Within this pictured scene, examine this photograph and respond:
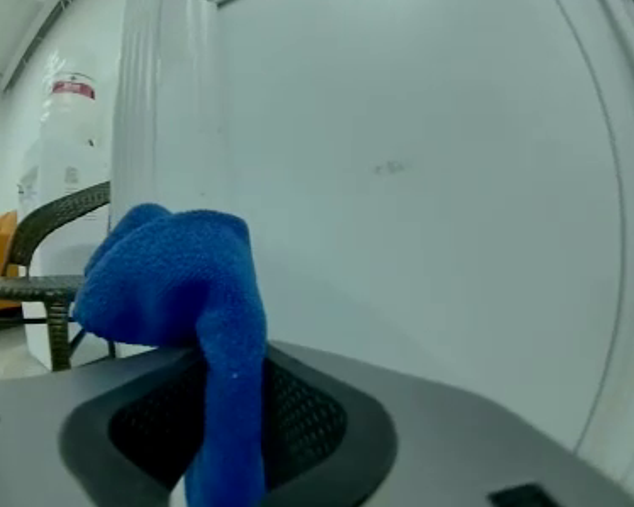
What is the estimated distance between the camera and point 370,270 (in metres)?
0.112

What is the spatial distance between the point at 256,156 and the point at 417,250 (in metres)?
0.084

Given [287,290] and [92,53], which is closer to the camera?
[287,290]

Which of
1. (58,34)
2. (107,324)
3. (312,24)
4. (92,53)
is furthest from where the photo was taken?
(58,34)

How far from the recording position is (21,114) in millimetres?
1167

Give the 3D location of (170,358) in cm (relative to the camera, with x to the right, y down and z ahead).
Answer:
(-4.9, 4.0, 7.9)

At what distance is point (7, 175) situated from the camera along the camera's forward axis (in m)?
1.302

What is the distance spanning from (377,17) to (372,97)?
0.044 metres

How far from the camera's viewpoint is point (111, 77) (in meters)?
0.716

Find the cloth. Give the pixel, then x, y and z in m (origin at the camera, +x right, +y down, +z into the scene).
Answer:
[185,278], at (-0.045, 0.010, 0.081)

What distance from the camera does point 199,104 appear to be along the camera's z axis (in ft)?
0.383

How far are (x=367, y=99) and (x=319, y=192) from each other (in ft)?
0.153

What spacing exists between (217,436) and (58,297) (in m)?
0.293

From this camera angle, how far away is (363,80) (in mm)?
102

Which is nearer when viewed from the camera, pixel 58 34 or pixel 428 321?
pixel 428 321

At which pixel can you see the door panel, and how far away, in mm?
(405, 177), 105 mm

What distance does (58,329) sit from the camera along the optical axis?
0.667 feet

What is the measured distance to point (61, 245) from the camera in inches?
22.30

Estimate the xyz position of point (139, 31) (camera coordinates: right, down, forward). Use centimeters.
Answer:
(-12.5, -17.2, 11.8)
